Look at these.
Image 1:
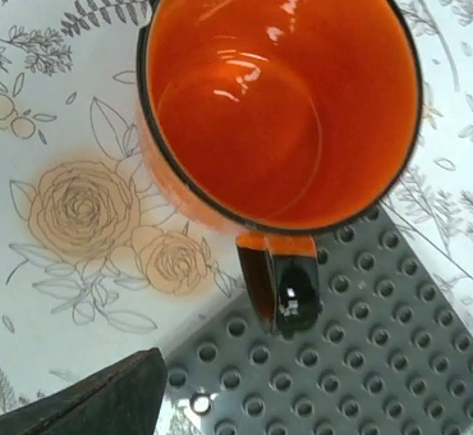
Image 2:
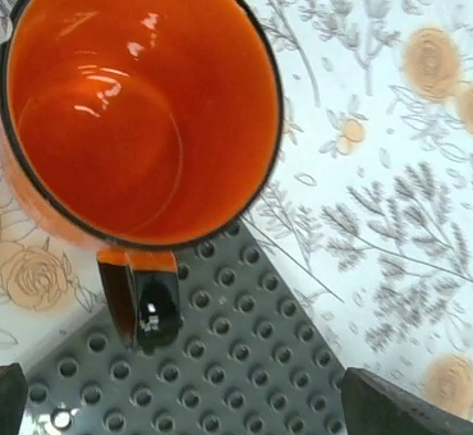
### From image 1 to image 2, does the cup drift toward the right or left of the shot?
left

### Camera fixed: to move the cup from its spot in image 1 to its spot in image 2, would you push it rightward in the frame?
no

